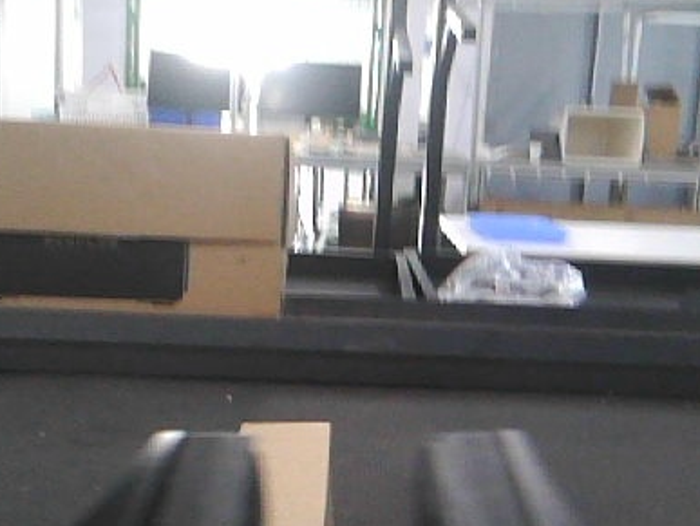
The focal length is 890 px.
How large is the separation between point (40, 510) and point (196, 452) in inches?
27.59

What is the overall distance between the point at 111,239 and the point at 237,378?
0.220 meters

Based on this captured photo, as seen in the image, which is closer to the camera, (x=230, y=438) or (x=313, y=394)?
(x=230, y=438)

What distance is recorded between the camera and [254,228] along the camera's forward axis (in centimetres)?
104.6

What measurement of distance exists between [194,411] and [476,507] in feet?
2.940

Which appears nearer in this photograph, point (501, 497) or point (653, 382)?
point (501, 497)

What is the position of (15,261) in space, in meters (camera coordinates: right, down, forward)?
(-0.389, -0.002, 1.040)

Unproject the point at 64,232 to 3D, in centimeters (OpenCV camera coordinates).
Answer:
(-33.0, -3.6, 103.0)

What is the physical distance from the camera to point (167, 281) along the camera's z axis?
1.053 meters

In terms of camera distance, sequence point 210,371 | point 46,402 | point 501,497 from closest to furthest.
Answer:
1. point 501,497
2. point 46,402
3. point 210,371

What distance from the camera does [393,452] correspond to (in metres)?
0.878

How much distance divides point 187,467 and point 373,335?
958 millimetres

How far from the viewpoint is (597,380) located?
1.078 metres

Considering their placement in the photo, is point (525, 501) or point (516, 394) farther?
point (516, 394)

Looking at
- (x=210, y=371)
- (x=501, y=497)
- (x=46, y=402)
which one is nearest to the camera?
(x=501, y=497)

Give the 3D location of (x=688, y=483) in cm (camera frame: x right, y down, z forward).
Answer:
(31.4, 20.4, 85.4)

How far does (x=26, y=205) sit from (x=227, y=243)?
0.232 metres

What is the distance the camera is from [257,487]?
9.4 cm

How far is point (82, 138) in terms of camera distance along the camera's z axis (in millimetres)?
1014

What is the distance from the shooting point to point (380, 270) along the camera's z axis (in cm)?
202.7

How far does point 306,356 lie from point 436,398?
0.157 metres

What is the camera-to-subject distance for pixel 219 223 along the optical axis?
1042 millimetres

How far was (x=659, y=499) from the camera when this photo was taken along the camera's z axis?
32.09 inches
